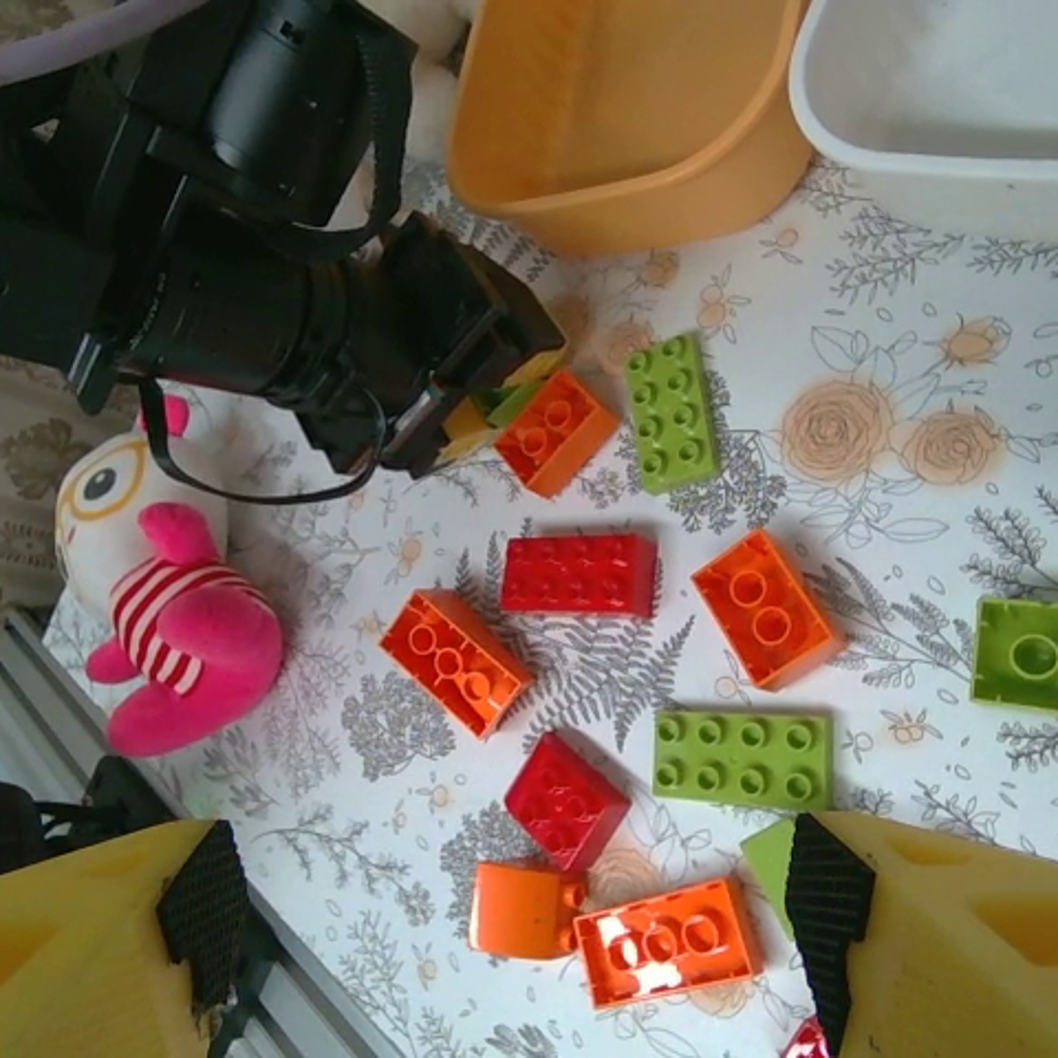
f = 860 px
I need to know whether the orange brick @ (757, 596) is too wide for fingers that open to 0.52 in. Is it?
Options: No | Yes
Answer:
Yes
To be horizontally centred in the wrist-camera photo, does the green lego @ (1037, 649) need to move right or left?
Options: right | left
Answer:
left
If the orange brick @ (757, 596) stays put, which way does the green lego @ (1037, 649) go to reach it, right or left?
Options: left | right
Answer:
left
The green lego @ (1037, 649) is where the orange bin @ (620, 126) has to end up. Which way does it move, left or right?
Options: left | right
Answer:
right
